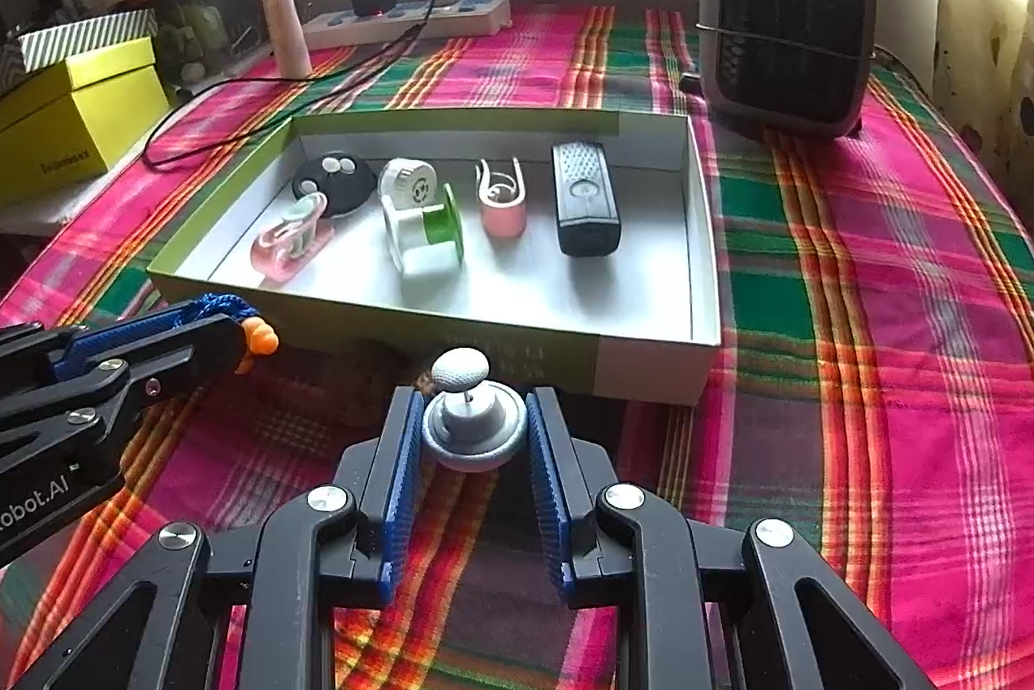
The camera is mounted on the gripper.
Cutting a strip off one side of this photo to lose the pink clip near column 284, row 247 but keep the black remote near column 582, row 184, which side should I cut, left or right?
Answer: left
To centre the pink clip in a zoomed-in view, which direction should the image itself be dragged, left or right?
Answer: right
